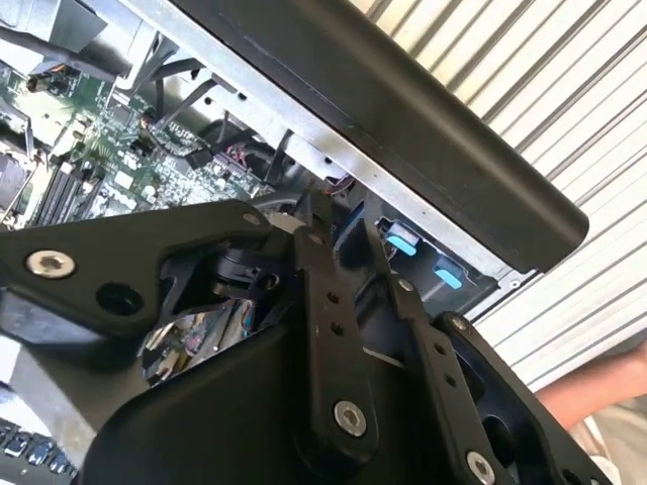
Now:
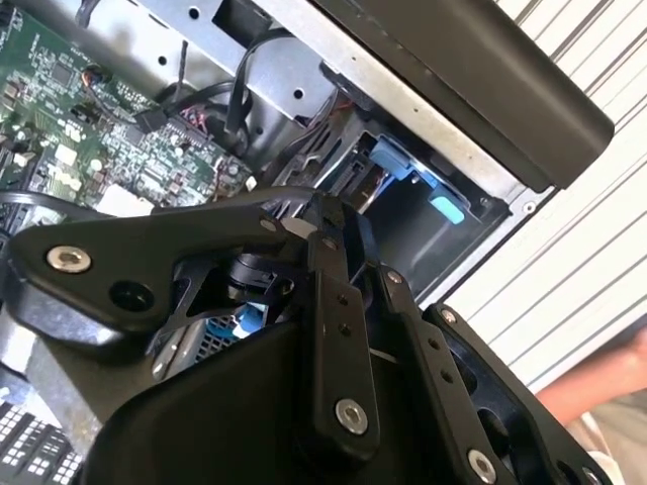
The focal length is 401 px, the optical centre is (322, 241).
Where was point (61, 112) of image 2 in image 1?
[120, 145]
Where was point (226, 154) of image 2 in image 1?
[262, 183]
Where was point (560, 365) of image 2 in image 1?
[559, 371]
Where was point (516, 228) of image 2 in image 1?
[502, 298]
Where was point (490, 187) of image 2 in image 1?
[483, 268]
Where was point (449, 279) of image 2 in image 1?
hidden
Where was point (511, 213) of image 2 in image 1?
[499, 287]
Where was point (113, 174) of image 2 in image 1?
[164, 196]
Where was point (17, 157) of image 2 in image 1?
[85, 184]
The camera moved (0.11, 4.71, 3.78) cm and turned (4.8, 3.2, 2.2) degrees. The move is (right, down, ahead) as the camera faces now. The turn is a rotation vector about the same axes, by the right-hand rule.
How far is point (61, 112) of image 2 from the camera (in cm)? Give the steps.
In image 1: (120, 145)
Lens distortion: small
Without the rotation = (120, 145) rotated by (-4.8, -3.2, -2.2) degrees = (92, 186)
Disparity in y = 186 - 112 = 74 px
Pixels from centre = 186 - 241 = -55 px
Depth = (focal length * move down - pixels from centre * move ahead) / disparity = (401 * 4.71 - (-55) * 3.78) / 74 = (1888.71 - (-207.9)) / 74 = 2096.61 / 74 = 28.3 cm
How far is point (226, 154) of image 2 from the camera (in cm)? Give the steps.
In image 1: (262, 183)
Lens distortion: small
Without the rotation = (262, 183) rotated by (-4.8, -3.2, -2.2) degrees = (238, 219)
Disparity in y = 219 - 154 = 65 px
Pixels from centre = 219 - 241 = -22 px
Depth = (focal length * move down - pixels from centre * move ahead) / disparity = (401 * 4.71 - (-22) * 3.78) / 65 = (1888.71 - (-83.16)) / 65 = 1971.87 / 65 = 30.3 cm
